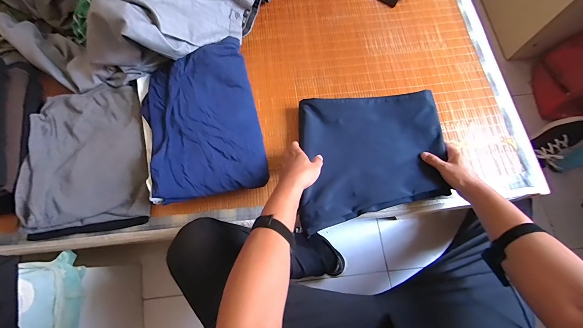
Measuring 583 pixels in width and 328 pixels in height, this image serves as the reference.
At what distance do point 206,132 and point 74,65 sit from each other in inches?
15.91

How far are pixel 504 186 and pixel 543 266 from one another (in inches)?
12.55

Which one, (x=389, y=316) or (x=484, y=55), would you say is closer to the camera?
(x=389, y=316)

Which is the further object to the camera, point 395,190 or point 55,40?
point 55,40

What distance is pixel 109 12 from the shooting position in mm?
558

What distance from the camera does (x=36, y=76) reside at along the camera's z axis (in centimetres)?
70.3

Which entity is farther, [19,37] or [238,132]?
[19,37]

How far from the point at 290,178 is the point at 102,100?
553 millimetres

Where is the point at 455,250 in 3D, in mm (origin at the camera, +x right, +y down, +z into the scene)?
(363, 191, 598)

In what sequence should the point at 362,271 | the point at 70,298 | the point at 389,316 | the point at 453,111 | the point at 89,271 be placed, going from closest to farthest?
the point at 389,316, the point at 70,298, the point at 89,271, the point at 453,111, the point at 362,271

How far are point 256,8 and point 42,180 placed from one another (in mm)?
714

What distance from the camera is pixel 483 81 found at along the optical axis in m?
0.756

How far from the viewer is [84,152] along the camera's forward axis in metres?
0.637

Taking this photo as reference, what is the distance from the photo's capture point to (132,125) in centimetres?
65.6

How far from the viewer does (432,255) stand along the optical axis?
2.918 feet

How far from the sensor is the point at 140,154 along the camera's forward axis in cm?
62.6

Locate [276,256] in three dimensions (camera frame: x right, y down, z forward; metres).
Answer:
(-0.022, 0.134, 0.393)

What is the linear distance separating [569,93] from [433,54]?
0.656 meters

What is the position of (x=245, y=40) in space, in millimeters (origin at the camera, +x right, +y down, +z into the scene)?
(-137, -368, 803)

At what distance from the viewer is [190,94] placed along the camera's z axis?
64.6 centimetres

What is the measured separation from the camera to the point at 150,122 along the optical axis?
0.638 m

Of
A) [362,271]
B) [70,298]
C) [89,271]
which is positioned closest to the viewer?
[70,298]

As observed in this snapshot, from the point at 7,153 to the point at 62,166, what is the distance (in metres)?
0.096
